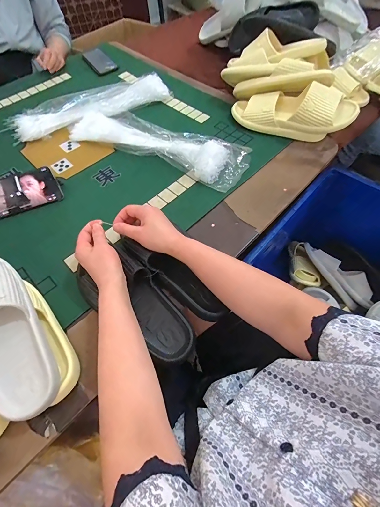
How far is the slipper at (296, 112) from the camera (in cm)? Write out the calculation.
Edges: (244, 127), (354, 102)
Actual span parallel to the image plane ≈ 28.1 cm
Span in the image = √((354 - 244)² + (127 - 102)²) = 113 px
Focal length ≈ 250 px
Distance from the camera = focal length · actual span / span in the image = 250 · 28.1 / 113 = 62.2 cm
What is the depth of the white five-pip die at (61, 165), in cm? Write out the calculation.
Edges: (53, 170), (69, 161)
Actual span parallel to the image plane ≈ 4.8 cm
Span in the image = √((69 - 53)² + (170 - 161)²) = 18 px
Distance from the camera = focal length · actual span / span in the image = 250 · 4.8 / 18 = 66.7 cm
